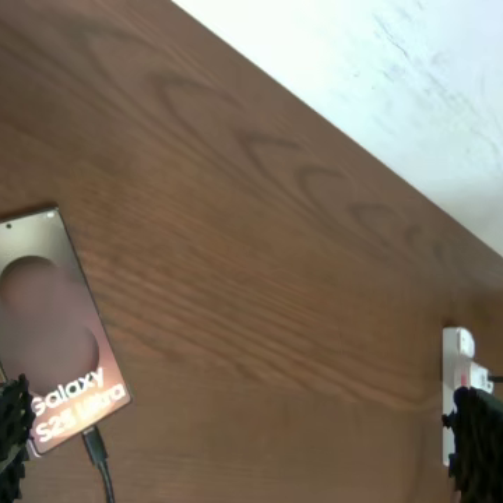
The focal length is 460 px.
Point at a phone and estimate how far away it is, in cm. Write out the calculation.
Pixel: (14, 253)
Edges: (1, 220), (84, 429)
Size in pixels = √((84 - 1)² + (429 - 220)²) = 225 px
Physical size ≈ 16.2 cm
Distance from the camera = focal length · physical size / size in pixels = 460 · 16.2 / 225 = 33.1 cm
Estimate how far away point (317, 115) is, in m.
0.606
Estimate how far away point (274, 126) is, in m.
0.543
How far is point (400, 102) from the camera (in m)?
0.571
